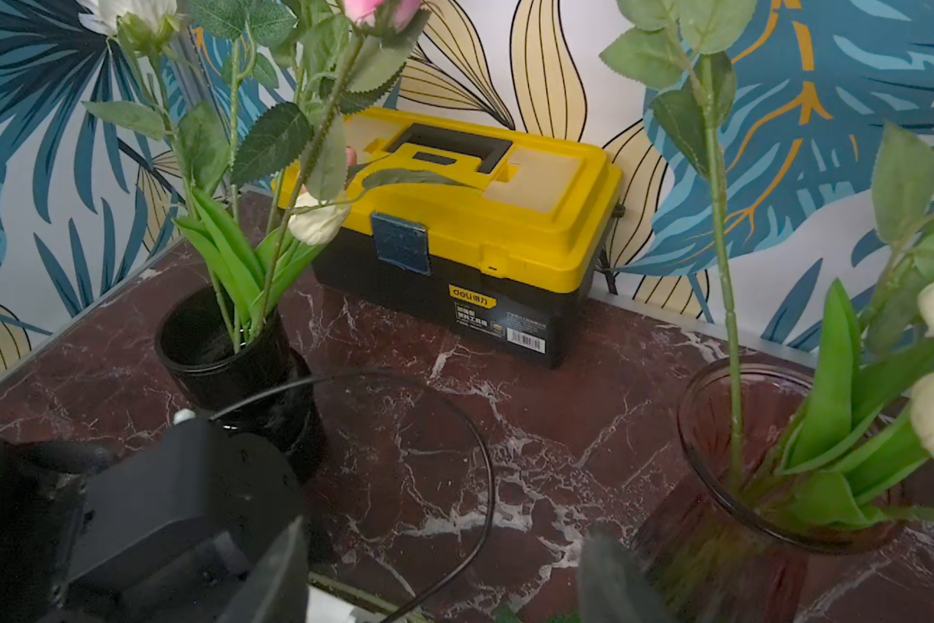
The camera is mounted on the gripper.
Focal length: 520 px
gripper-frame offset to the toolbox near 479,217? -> Right by 3.4 cm, down by 9.7 cm, forward by 38.2 cm.
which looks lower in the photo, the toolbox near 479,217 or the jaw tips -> The jaw tips.
